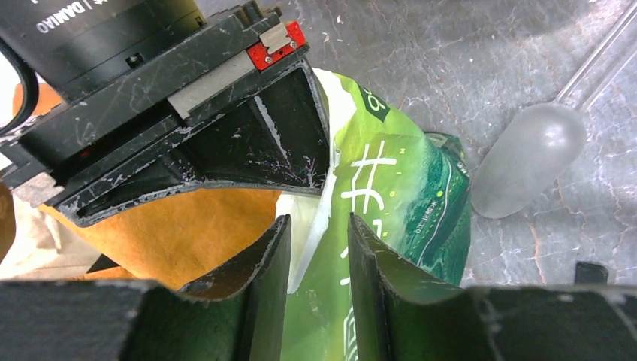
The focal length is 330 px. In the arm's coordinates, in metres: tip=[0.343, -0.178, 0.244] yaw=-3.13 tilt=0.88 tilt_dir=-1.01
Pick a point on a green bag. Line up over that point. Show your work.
Green bag: at (396, 182)
Spot straight below the gripper: (437, 170)
Offset right in the picture ≈ 0.015 m, ignoring height (the point only appears left of the landing spot because of the viewpoint)
Offset up in the picture ≈ 0.011 m, ignoring height (the point only appears below the landing spot because of the viewpoint)
Picture right, in the arm's axes = (cos(yaw), sin(yaw)) = (cos(-3.13), sin(-3.13)) = (-1.000, -0.012)
Picture up, in the arm's axes = (-sin(yaw), cos(yaw)) = (0.012, -1.000)
Move = offset right * picture right + offset up * picture up = 0.015 * (-1.000, -0.012) + 0.011 * (0.012, -1.000) = (-0.015, -0.011) m
New position = tip + move = (0.343, -0.178) + (-0.015, -0.011) = (0.328, -0.189) m
Distance to move = sqrt((-0.015)^2 + (-0.011)^2) = 0.019 m
Lined up already (within 0.02 m)? 0.019 < 0.02, so yes
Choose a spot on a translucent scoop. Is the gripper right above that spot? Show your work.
Translucent scoop: at (538, 146)
Spot straight below the gripper: (437, 170)
Offset right in the picture ≈ 0.087 m
Offset up in the picture ≈ 0.029 m
Picture right, in the arm's axes = (cos(yaw), sin(yaw)) = (cos(-3.13), sin(-3.13)) = (-1.000, -0.012)
Picture up, in the arm's axes = (-sin(yaw), cos(yaw)) = (0.012, -1.000)
Move = offset right * picture right + offset up * picture up = 0.087 * (-1.000, -0.012) + 0.029 * (0.012, -1.000) = (-0.087, -0.030) m
New position = tip + move = (0.343, -0.178) + (-0.087, -0.030) = (0.256, -0.208) m
Distance to move = sqrt((-0.087)^2 + (-0.030)^2) = 0.092 m
Lined up (within 0.02 m)? 0.092 >= 0.02, so no
